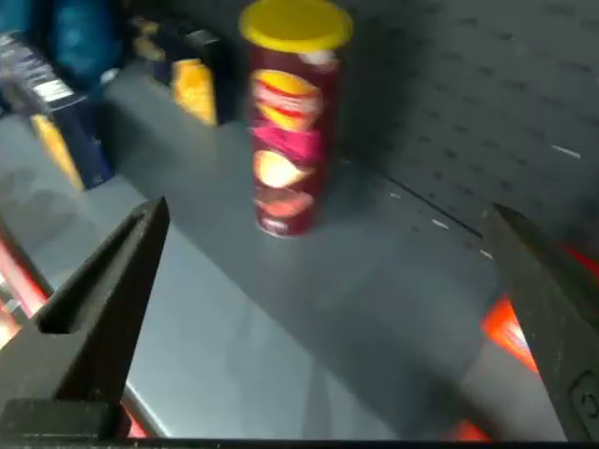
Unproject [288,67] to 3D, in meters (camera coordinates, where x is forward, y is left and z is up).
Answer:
(0.293, 0.008, 0.112)

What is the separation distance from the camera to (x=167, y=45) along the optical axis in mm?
508

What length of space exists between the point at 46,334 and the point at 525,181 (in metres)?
0.35

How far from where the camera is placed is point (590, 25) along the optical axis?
25.1 centimetres

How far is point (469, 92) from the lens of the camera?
0.32 m

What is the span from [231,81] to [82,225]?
0.780 ft

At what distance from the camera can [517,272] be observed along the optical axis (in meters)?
0.10

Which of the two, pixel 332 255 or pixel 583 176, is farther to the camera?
pixel 332 255

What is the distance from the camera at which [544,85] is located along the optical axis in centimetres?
28.4

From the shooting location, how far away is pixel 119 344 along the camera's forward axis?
8.7cm

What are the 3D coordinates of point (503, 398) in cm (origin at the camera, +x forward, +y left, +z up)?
(33.9, -17.0, -14.5)

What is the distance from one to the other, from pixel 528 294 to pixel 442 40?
270 millimetres

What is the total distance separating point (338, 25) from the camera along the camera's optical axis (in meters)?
0.29

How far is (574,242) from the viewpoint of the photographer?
1.094 feet

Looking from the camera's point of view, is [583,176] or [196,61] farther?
[196,61]

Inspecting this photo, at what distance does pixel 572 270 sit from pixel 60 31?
2.004 feet

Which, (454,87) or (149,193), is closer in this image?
(454,87)

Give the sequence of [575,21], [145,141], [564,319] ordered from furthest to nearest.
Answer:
[145,141] > [575,21] > [564,319]

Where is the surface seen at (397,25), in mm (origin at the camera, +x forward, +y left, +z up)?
(326, -78, 160)

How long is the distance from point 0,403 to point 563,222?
0.38 meters

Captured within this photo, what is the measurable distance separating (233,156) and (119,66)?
0.832 ft

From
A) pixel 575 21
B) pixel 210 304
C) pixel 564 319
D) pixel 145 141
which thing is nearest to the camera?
pixel 564 319

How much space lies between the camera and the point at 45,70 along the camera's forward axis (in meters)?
0.42
